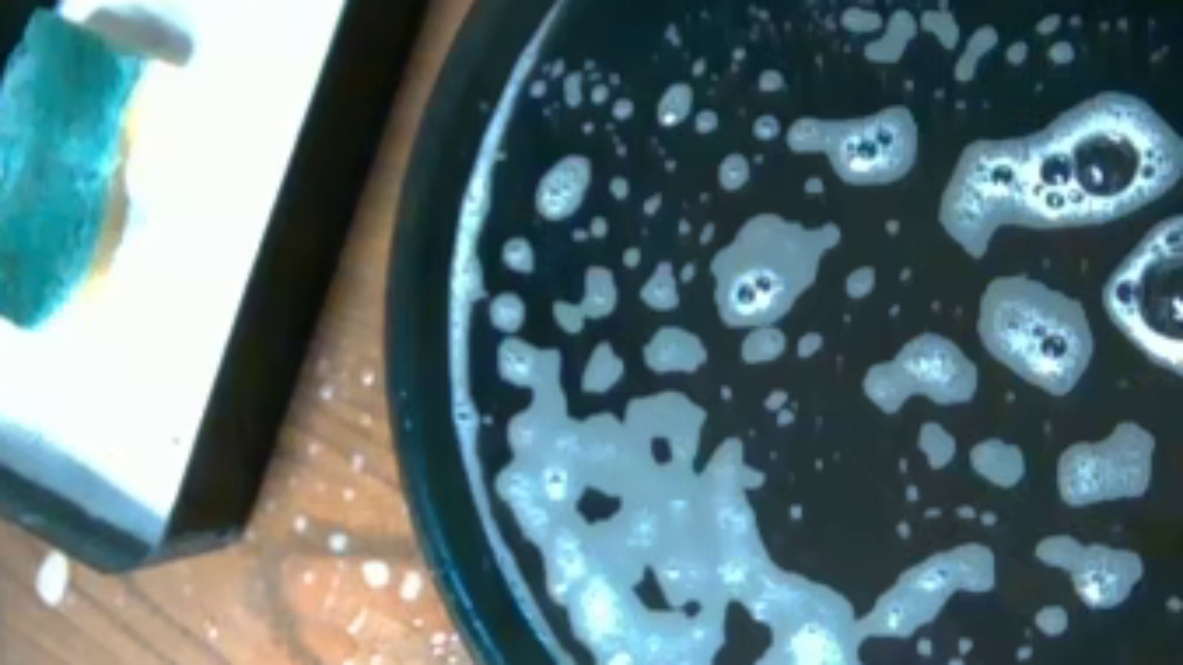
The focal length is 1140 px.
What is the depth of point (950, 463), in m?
0.311
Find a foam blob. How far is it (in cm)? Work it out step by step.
Pixel: (1065, 176)
Opposite edges: (944, 219), (1173, 132)
Span in the image = √((1173 - 944)² + (219 - 132)²) = 245 px
Actual span ≈ 6.3 cm
Distance = focal length × actual span / span in the image = 1140 × 6.3 / 245 = 29.3 cm
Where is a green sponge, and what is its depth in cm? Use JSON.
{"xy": [22, 257], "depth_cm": 42.4}
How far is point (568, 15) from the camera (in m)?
0.376
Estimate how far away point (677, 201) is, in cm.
35.3
